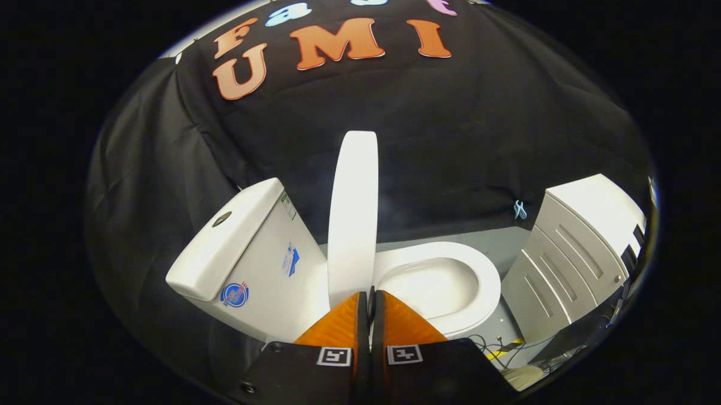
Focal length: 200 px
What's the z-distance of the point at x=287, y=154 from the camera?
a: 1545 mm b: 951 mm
b
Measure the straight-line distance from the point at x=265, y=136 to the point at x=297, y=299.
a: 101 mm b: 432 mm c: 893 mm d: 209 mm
c
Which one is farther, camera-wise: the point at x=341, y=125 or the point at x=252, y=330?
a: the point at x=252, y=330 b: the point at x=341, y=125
b
